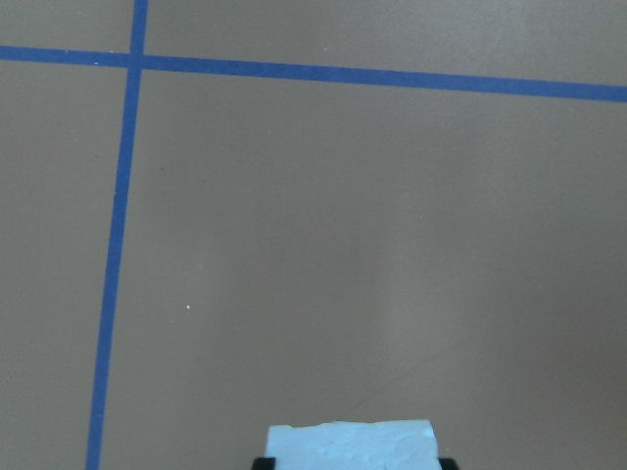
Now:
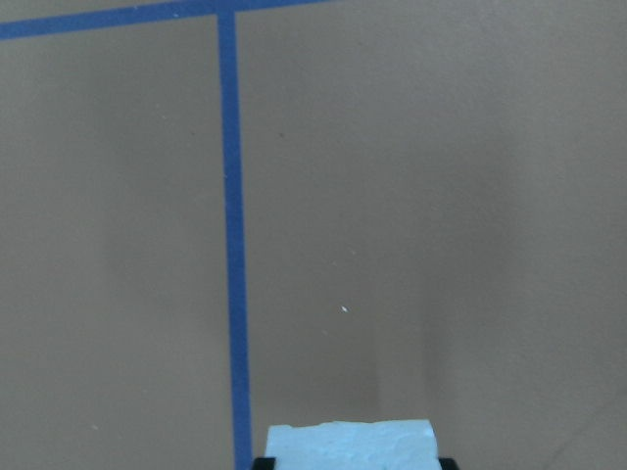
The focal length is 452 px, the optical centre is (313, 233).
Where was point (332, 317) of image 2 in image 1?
[178, 312]
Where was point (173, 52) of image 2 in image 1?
[91, 91]
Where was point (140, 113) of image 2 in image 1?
[59, 134]
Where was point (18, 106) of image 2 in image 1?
out of view
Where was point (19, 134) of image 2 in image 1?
out of view
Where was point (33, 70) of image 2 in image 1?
out of view
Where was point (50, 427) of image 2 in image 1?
out of view
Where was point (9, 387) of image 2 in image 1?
out of view
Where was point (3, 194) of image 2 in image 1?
out of view
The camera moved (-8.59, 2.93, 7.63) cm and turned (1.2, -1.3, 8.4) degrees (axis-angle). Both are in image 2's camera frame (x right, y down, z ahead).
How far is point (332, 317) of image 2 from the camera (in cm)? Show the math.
Same point in image 1: (178, 312)
Lens distortion: small
With the camera's turn undone = (178, 312) rotated by (-1.2, 1.3, -8.4) degrees = (202, 339)
Disparity in x = 202 - 332 = -130 px
Pixels from centre = 202 - 313 = -111 px
Depth = (focal length × move right - pixels from centre × move ahead) / disparity = (452 × (-8.59) - (-111) × 7.63) / (-130) = (-3882.68 - (-846.93)) / (-130) = -3035.75 / (-130) = 23.4 cm
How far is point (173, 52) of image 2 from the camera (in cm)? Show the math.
Same point in image 1: (91, 91)
Lens distortion: small
With the camera's turn undone = (91, 91) rotated by (-1.2, 1.3, -8.4) degrees = (87, 135)
Disparity in x = 87 - 173 = -86 px
Pixels from centre = 87 - 313 = -226 px
Depth = (focal length × move right - pixels from centre × move ahead) / disparity = (452 × (-8.59) - (-226) × 7.63) / (-86) = (-3882.68 - (-1724.38)) / (-86) = -2158.3 / (-86) = 25.1 cm
